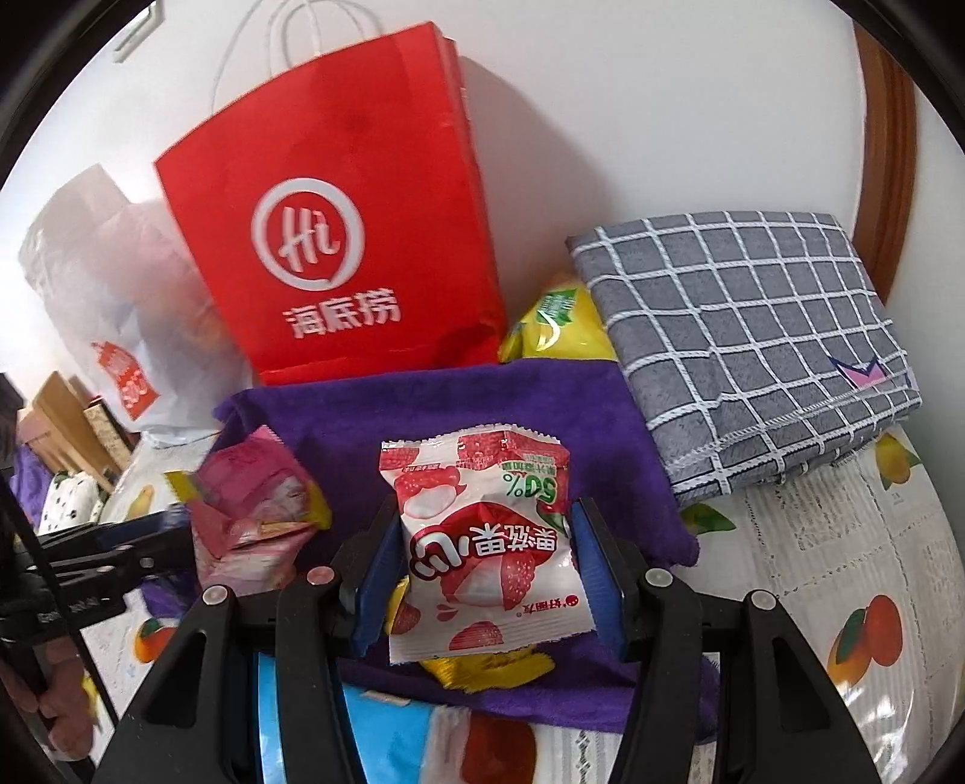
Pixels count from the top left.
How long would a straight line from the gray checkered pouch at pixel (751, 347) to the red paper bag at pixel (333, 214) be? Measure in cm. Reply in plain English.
As the crow flies, the gray checkered pouch at pixel (751, 347) to the red paper bag at pixel (333, 214) is 30.4cm.
